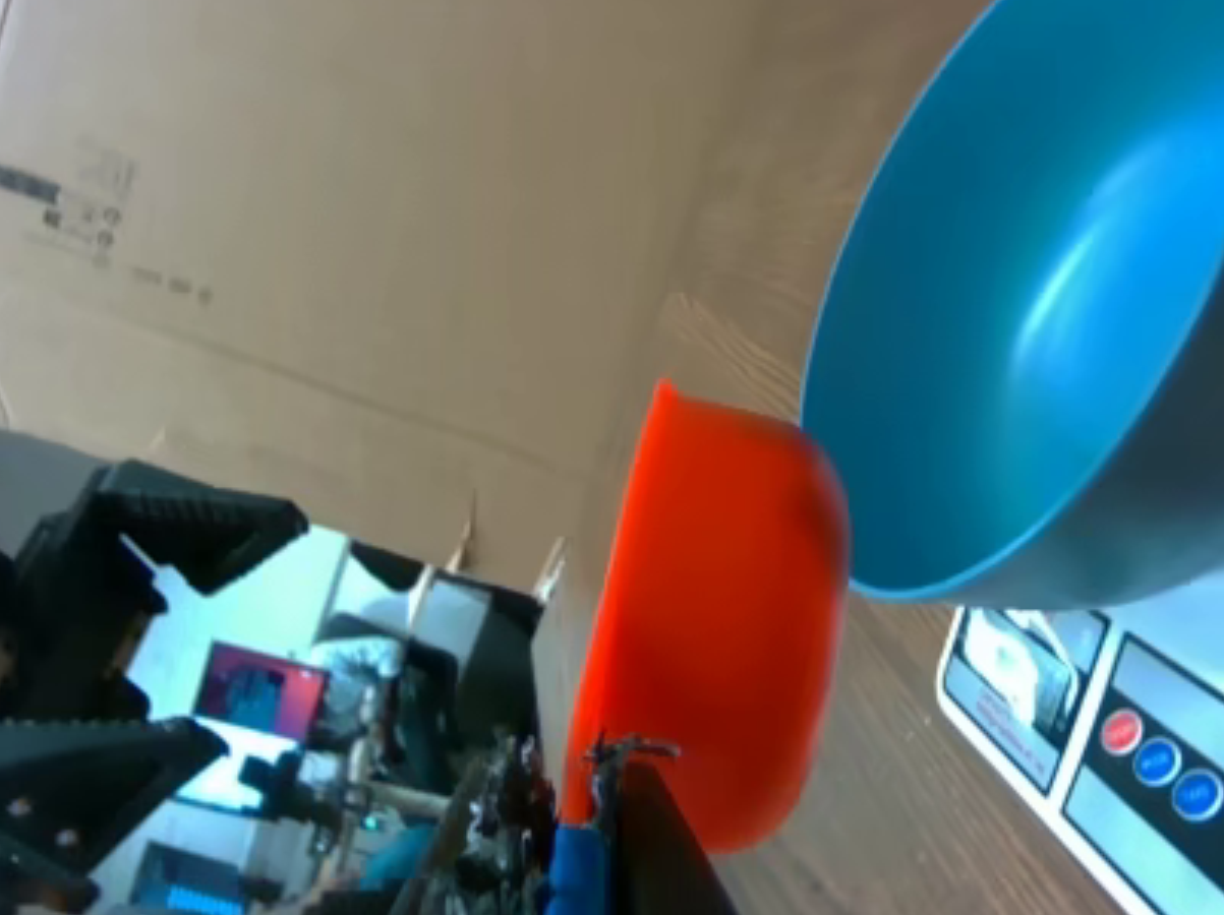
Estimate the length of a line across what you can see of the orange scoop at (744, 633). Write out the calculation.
Real span ≈ 3.1 cm
Opposite edges: (603, 599), (832, 654)
Span in pixels = √((832 - 603)² + (654 - 599)²) = 236 px
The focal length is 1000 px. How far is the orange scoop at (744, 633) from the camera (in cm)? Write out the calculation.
Distance = focal length × real span / span in pixels = 1000 × 3.1 / 236 = 13.1 cm
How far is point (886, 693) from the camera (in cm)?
40.4
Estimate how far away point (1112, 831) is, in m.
0.26
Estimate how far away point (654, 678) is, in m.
0.12
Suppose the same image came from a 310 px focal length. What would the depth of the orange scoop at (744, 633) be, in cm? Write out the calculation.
Distance = focal length × real span / span in pixels = 310 × 3.1 / 236 = 4.1 cm
